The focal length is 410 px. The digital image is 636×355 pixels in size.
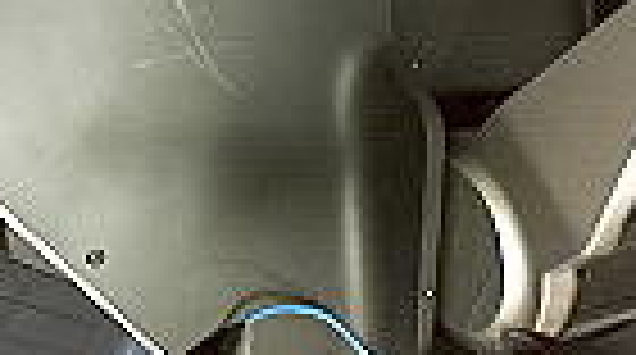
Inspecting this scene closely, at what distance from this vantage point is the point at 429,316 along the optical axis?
24.1 cm

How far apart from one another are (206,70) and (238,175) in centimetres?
5.8

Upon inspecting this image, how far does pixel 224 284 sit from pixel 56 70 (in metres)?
0.139

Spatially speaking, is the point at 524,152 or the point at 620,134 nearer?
the point at 620,134

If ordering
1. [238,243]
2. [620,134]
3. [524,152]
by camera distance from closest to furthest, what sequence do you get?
[620,134]
[524,152]
[238,243]

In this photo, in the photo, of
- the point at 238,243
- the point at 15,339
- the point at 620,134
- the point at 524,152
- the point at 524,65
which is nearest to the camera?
the point at 620,134

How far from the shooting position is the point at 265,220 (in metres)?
0.234

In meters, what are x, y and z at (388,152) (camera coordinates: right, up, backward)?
(0.039, 0.014, -0.229)

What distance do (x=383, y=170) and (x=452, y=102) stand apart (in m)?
0.094

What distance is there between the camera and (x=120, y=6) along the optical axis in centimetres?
19.5

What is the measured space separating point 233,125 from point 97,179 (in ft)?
0.245

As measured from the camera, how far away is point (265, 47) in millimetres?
220

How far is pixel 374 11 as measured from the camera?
0.234 meters

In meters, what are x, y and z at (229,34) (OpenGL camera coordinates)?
(-0.047, 0.075, -0.214)

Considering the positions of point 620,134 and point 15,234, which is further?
point 15,234

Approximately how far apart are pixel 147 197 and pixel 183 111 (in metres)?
0.049

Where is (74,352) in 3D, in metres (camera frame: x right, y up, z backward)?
(-0.329, -0.237, -0.532)

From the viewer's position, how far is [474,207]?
0.205m

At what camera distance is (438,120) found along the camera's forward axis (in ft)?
0.695

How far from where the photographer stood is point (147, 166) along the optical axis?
209 millimetres

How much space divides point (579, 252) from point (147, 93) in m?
0.209

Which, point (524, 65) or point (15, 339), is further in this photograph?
point (15, 339)

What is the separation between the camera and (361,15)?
0.762ft
